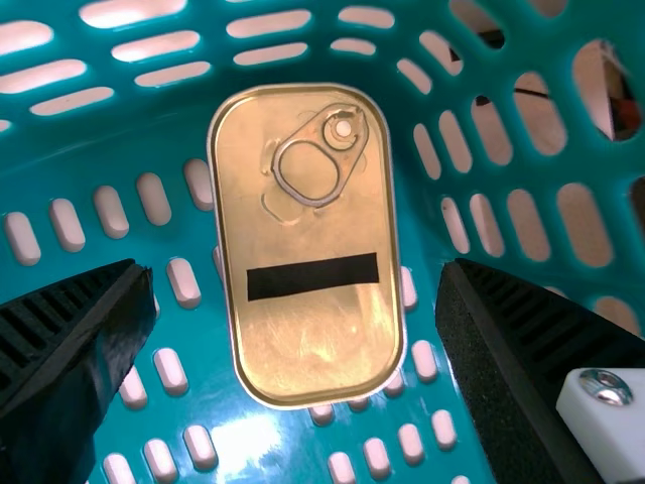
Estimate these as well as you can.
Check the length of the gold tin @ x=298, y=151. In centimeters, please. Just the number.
10.2

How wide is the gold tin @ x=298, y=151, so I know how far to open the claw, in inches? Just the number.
2.2

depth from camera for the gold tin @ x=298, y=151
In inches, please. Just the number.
4.8

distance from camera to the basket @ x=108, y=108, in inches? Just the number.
5.5

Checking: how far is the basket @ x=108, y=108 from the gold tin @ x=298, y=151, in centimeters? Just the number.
7.5

